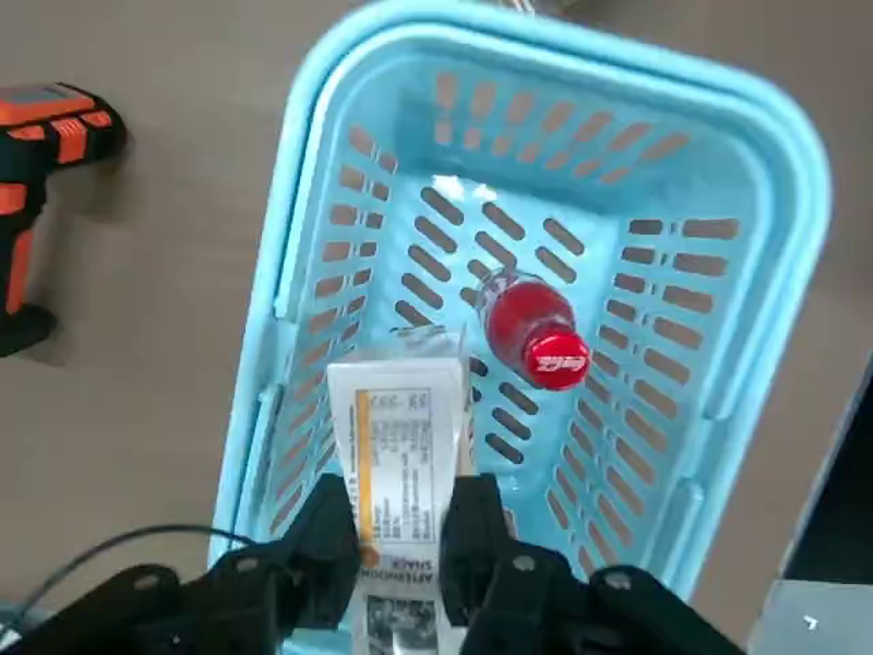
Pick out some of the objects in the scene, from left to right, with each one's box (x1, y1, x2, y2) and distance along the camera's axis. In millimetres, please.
- orange black power drill: [0, 83, 127, 358]; 325 mm
- blue plastic basket: [216, 1, 829, 596]; 303 mm
- red bottle: [477, 269, 589, 390]; 241 mm

